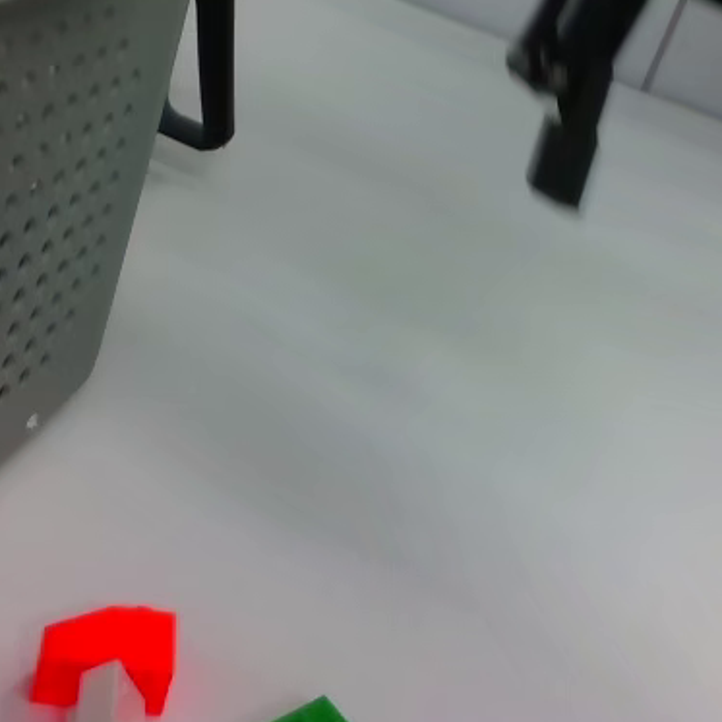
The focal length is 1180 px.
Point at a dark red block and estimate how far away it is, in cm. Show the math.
Location: (132, 635)
Edges: (40, 650), (173, 664)
Span in pixels = √((173 - 40)² + (664 - 650)²) = 134 px
Actual span ≈ 3.1 cm
Depth = focal length × actual span / span in pixels = 1180 × 3.1 / 134 = 27.3 cm
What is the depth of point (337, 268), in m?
0.509
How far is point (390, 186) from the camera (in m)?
0.599
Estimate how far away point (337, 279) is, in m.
0.500
